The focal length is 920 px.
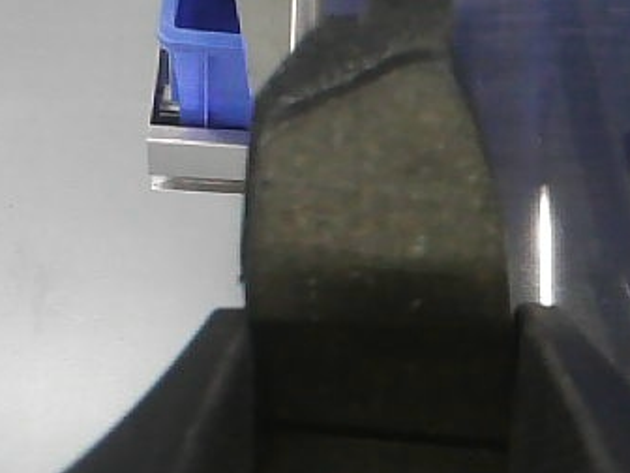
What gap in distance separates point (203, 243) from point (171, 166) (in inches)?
11.61

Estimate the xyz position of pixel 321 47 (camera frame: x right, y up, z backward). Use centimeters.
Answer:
(0.1, 2.5, -12.2)

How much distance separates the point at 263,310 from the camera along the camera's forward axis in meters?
0.11

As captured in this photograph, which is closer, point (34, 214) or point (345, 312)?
point (345, 312)

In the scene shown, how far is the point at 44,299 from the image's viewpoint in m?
1.29

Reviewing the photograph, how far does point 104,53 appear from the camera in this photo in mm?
1475

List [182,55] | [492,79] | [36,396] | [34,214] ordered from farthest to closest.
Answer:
[34,214]
[36,396]
[182,55]
[492,79]

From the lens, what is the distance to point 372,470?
12.3 cm

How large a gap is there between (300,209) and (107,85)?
139.1cm

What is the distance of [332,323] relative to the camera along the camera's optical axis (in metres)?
0.11

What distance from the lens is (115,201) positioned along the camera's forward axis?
1353 mm

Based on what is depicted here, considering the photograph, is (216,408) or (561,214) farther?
(561,214)

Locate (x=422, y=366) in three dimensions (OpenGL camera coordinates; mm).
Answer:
(13, -16, -114)

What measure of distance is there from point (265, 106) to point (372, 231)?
2.3 centimetres

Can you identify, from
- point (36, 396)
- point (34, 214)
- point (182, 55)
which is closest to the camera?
point (182, 55)

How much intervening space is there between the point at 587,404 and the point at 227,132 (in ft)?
3.02

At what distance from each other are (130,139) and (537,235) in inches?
41.01

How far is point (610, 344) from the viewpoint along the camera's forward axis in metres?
0.41

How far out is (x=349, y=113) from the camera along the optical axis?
114 millimetres

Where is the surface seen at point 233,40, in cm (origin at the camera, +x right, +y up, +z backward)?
(-7.7, 18.3, -85.2)

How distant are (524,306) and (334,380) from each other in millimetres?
26

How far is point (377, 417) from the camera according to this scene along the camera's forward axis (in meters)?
0.12

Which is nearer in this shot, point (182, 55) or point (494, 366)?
point (494, 366)
